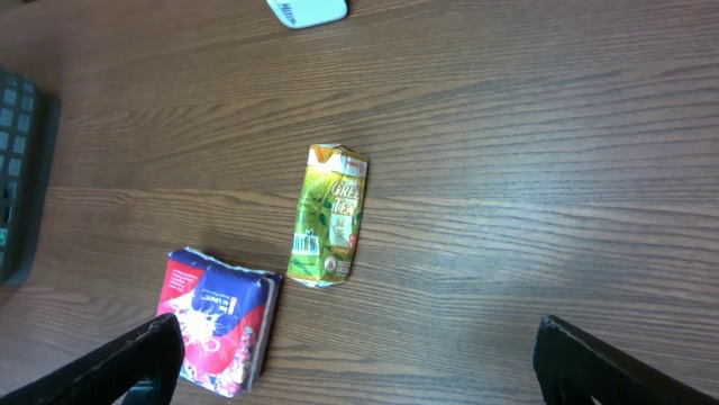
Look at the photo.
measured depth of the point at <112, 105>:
58.3 cm
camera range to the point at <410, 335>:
35.1 cm
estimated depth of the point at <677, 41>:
30.5 cm
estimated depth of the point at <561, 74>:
33.6 cm
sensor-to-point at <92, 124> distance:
59.7 cm
